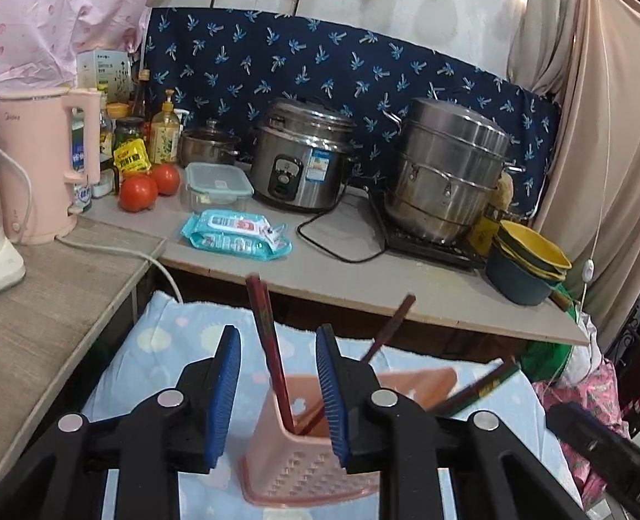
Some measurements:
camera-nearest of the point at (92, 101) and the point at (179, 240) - the point at (92, 101)
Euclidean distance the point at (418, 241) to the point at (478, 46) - 81.1 centimeters
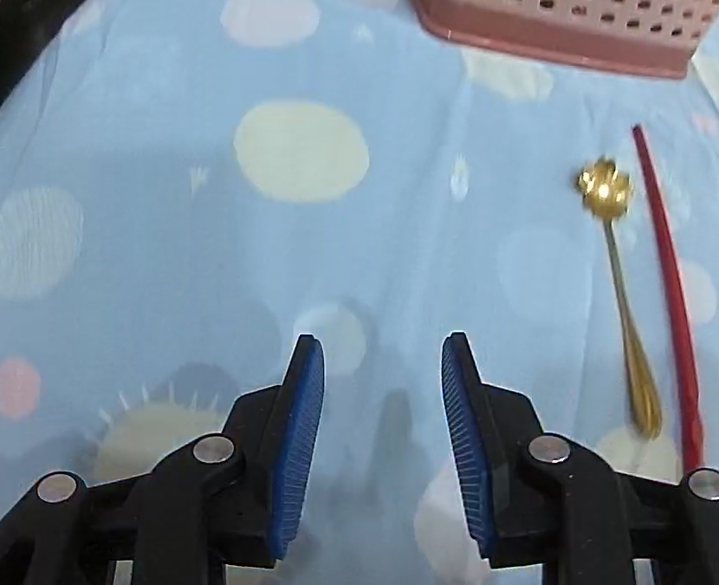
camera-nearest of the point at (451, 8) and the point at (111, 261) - the point at (111, 261)
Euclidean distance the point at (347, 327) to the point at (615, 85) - 20.5 centimeters
